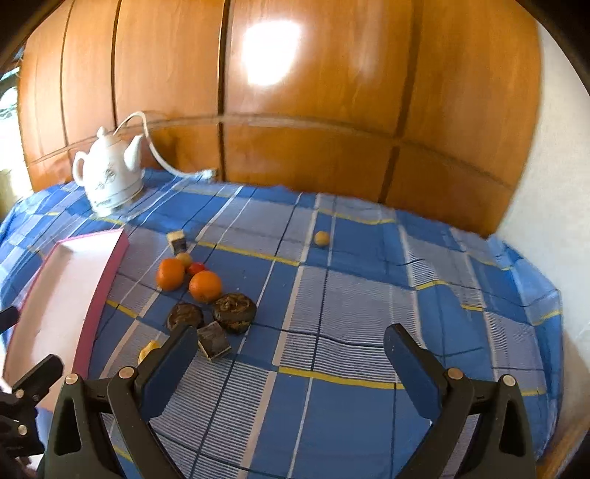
<question>What's the distance from my viewpoint to the spot at pixel <349, 243>? Use mm.</question>
<answer>373</answer>
<question>delta depth the spot at pixel <347, 226> vs the spot at pixel <284, 292>? Use mm.</question>
<answer>120</answer>
<question>If I'm looking through this camera, how far away is the spot at pixel <278, 66>? Use mm.</question>
<answer>334</answer>
<question>camera to the spot at pixel <415, 351> distance pls
Use mm.</question>
<answer>76</answer>
<question>Seen from the camera, which is farther off, the spot at pixel <145, 337> or the spot at pixel <191, 299>?</question>
<answer>spot at pixel <191, 299></answer>
<question>How far apart are the spot at pixel <415, 351> and the spot at pixel <278, 66> in real space, point to point? Use mm.</question>
<answer>501</answer>
<question>Distance between the spot at pixel <145, 337> and the spot at pixel <191, 299> please
Use mm.</question>
<answer>77</answer>
